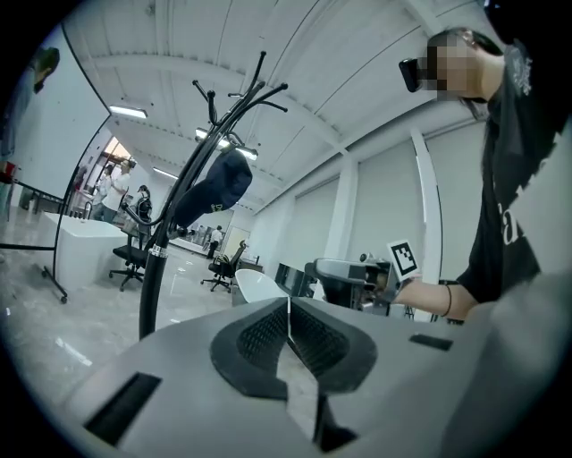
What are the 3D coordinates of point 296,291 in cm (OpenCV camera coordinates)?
(14.5, 111.5, 226.4)

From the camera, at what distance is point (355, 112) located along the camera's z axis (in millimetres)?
1319

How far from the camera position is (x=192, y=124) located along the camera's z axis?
202.0cm

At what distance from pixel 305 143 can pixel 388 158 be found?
1383 millimetres

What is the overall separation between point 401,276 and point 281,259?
2984 mm

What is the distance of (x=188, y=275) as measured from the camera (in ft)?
8.628

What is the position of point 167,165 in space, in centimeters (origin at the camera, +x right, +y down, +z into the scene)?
(-432.4, -224.8, 363.2)

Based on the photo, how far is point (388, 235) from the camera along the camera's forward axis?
3.596ft

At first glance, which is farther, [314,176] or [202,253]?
[202,253]

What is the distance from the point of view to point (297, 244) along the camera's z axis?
8.826ft

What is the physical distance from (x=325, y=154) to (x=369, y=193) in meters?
1.026

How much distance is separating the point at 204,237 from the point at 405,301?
4847 mm

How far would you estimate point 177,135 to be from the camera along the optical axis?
92.57 inches

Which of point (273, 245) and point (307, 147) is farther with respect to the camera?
point (273, 245)

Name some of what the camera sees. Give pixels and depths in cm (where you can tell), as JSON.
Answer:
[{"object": "cap", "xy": [214, 189], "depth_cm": 30.3}, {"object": "rack", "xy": [156, 268]}]

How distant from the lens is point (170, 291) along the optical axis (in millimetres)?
1646

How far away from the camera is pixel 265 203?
14.031ft

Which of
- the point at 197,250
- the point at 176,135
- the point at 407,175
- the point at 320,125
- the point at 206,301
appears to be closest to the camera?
the point at 407,175
